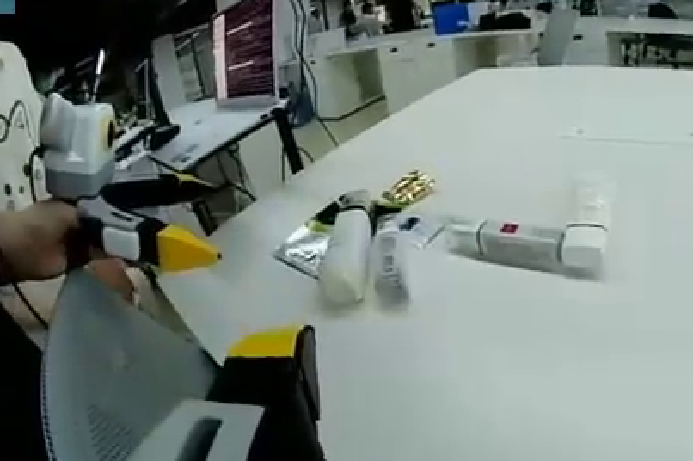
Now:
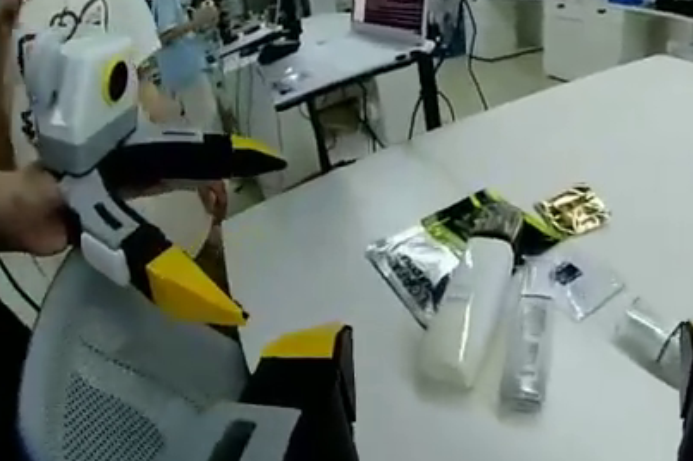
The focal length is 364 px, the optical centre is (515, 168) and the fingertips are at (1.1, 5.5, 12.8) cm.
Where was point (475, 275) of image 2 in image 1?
[344, 229]
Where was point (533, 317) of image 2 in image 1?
[385, 241]
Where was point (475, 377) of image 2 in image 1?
[361, 291]
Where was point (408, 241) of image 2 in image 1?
[299, 238]
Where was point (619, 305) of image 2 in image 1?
[448, 229]
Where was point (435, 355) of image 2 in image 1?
[331, 281]
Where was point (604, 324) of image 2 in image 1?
[441, 244]
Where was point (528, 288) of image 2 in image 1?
[382, 232]
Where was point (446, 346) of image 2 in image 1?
[335, 272]
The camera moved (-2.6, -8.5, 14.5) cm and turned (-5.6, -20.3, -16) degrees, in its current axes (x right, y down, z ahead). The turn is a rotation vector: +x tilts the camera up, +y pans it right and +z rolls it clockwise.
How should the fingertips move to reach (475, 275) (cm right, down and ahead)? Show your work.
In image 1: (344, 229)
Lens distortion: noticeable, but triangulation still works here
With the camera's turn undone = (344, 229) rotated by (5.6, 20.3, 16) degrees = (479, 161)
Disparity in y = 161 − 275 = -114 px
Pixels from centre = 161 − 168 = -7 px
Depth = (focal length × move down − pixels from centre × move ahead) ÷ disparity = (364 × (-8.5) − (-7) × 14.5) ÷ (-114) = (-3094 − (-101.5)) ÷ (-114) = -2992.5 ÷ (-114) = 26.2 cm
Right of the camera ≈ -3.0 cm
Down from the camera ≈ 7.9 cm
From the fingertips = (right, down, depth) − fingertips = (-3.0, 7.9, 26.2) − (1.1, 5.5, 12.8) = (-4.1, 2.4, 13.4) cm
Would closing now pinch that exact spot? no
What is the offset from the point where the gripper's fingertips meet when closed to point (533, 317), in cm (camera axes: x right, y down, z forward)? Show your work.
In image 1: (385, 241)
Lens distortion: small
With the camera's turn undone = (385, 241) rotated by (5.6, 20.3, 16) degrees = (509, 183)
Disparity in y = 183 − 317 = -134 px
Pixels from centre = 183 − 168 = 15 px
Depth = (focal length × move down − pixels from centre × move ahead) ÷ disparity = (364 × (-8.5) − 15 × 14.5) ÷ (-134) = (-3094 − 217.5) ÷ (-134) = -3311.5 ÷ (-134) = 24.7 cm
Right of the camera ≈ 1.3 cm
Down from the camera ≈ 10.7 cm
From the fingertips = (right, down, depth) − fingertips = (1.3, 10.7, 24.7) − (1.1, 5.5, 12.8) = (0.2, 5.2, 11.9) cm
Would closing now pinch that exact spot? no
